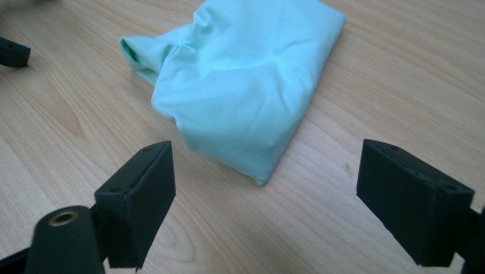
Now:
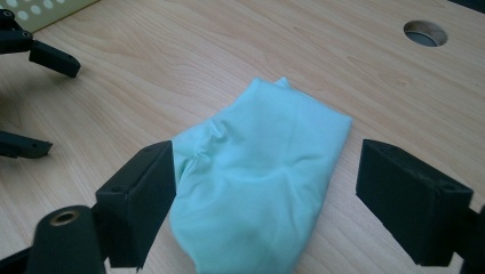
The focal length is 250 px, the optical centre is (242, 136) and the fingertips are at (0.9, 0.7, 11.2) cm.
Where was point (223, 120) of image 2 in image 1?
[208, 8]
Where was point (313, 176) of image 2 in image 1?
[305, 60]
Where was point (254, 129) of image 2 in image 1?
[241, 16]
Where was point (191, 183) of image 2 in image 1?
[174, 66]
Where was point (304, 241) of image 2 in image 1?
[296, 117]
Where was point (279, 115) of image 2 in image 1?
[268, 5]
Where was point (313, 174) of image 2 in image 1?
[305, 58]
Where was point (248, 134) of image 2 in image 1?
[235, 21]
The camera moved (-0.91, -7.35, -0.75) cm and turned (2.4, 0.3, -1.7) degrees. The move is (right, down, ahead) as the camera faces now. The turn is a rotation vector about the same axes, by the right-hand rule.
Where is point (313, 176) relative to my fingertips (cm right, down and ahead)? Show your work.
Same point in image 1: (305, 60)
Lens distortion: small
Without the rotation = (305, 60) rotated by (-2.4, -0.3, 1.7) degrees = (305, 73)
Shift in y = 73 - 176 = -103 px
Pixels from centre = 73 - 136 = -63 px
Depth = (focal length * move down - pixels from centre * move ahead) / shift = (250 * (-7.35) - (-63) * (-0.75)) / (-103) = (-1837.5 - 47.25) / (-103) = -1884.75 / (-103) = 18.3 cm
Right of the camera = (x - centre x) * depth / focal length = (313 - 242) * 18.3 / 250 = 5.2 cm
Down from the camera = (y - centre y) * depth / focal length = (176 - 136) * 18.3 / 250 = 2.9 cm
Offset = (right, down, depth) - fingertips = (5.2, 2.9, 18.3) - (0.9, 0.7, 11.2) = (4.3, 2.2, 7.1) cm
Would the fingertips close on that exact spot? no
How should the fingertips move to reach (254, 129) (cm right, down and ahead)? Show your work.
Same point in image 1: (241, 16)
Lens distortion: small
Without the rotation = (241, 16) rotated by (-2.4, -0.3, 1.7) degrees = (243, 29)
Shift in y = 29 - 129 = -100 px
Pixels from centre = 29 - 136 = -107 px
Depth = (focal length * move down - pixels from centre * move ahead) / shift = (250 * (-7.35) - (-107) * (-0.75)) / (-100) = (-1837.5 - 80.25) / (-100) = -1917.75 / (-100) = 19.2 cm
Right of the camera = (x - centre x) * depth / focal length = (254 - 242) * 19.2 / 250 = 0.9 cm
Down from the camera = (y - centre y) * depth / focal length = (129 - 136) * 19.2 / 250 = -0.5 cm
Offset = (right, down, depth) - fingertips = (0.9, -0.5, 19.2) - (0.9, 0.7, 11.2) = (0.0, -1.2, 8.0) cm
Would the fingertips close on that exact spot? no
